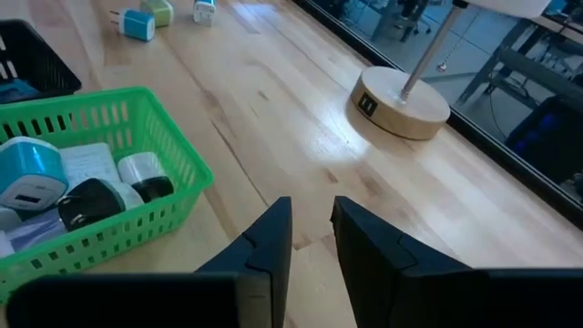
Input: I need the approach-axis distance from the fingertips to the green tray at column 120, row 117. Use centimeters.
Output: 13.5
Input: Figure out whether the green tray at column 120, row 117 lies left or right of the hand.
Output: left
